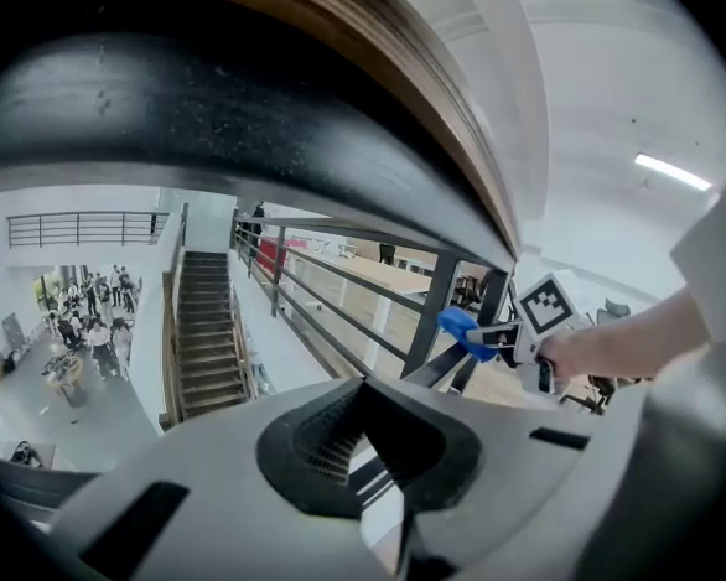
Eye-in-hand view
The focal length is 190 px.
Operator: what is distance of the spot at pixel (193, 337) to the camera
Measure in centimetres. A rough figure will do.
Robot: Approx. 299 cm
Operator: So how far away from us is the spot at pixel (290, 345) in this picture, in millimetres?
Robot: Approx. 1346 mm
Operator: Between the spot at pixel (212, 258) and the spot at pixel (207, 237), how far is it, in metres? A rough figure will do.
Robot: Approx. 1.89 m
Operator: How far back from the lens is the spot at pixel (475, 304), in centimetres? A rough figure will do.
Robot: Approx. 360 cm
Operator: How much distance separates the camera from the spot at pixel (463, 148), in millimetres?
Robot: Approx. 126 mm
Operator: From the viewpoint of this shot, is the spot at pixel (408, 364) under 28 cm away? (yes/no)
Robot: No
